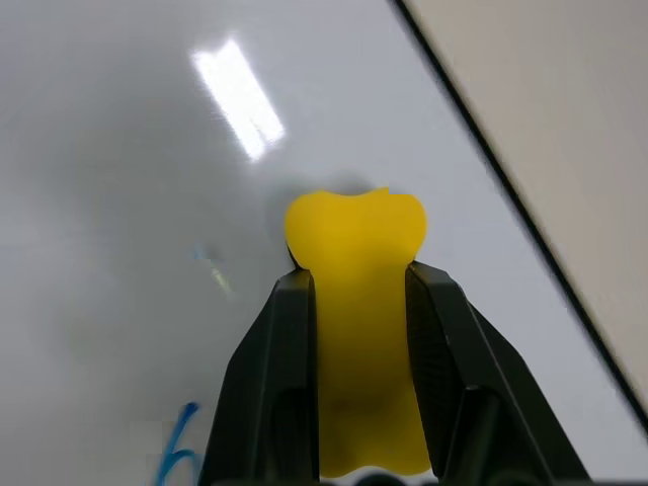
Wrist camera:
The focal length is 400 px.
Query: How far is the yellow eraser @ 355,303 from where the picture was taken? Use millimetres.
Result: Roughly 91 millimetres.
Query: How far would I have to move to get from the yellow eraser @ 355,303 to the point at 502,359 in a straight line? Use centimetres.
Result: I'd say 3.5 centimetres.
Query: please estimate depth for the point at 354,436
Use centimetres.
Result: Maybe 8.7 centimetres.
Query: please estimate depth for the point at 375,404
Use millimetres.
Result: I'd estimate 88 millimetres.
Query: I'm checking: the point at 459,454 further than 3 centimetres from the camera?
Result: Yes
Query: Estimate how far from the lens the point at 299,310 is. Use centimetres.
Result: Roughly 7.3 centimetres.
